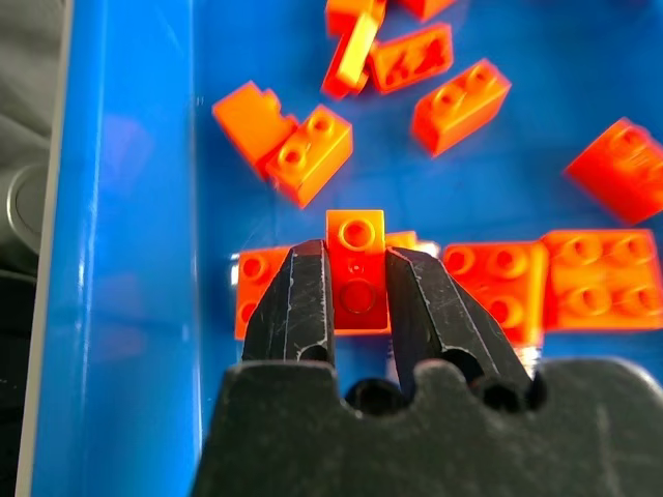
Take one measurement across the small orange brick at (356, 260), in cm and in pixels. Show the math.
Actual size ≈ 3.6 cm
Endpoints: (355, 210), (359, 333)
Size in the image = sqrt((359 - 355)^2 + (333 - 210)^2) = 123 px
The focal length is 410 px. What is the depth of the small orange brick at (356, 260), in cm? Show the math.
Distance from the camera = focal length * actual size / size in the image = 410 * 3.6 / 123 = 12.0 cm
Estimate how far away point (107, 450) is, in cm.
10.3
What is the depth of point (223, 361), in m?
0.148
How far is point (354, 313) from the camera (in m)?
0.114
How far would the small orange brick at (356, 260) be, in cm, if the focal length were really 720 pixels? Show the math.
Distance from the camera = focal length * actual size / size in the image = 720 * 3.6 / 123 = 21.1 cm
